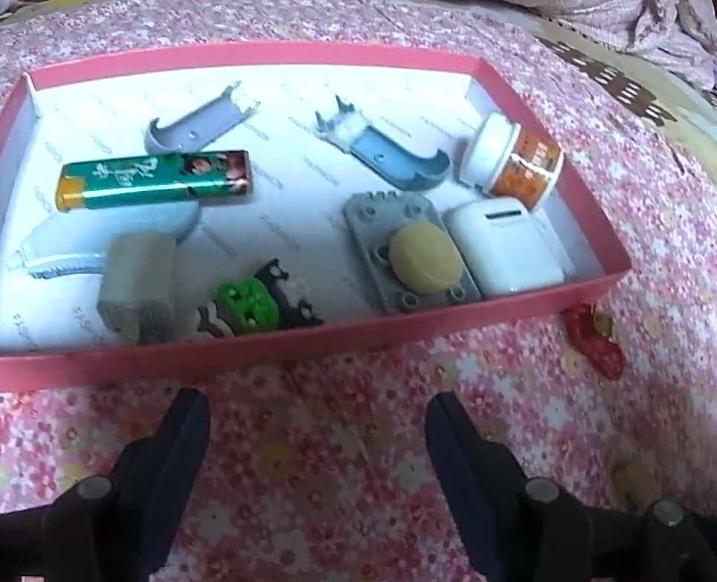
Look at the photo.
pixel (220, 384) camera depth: 149 mm
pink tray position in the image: (259, 351)
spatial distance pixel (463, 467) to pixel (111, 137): 218 mm
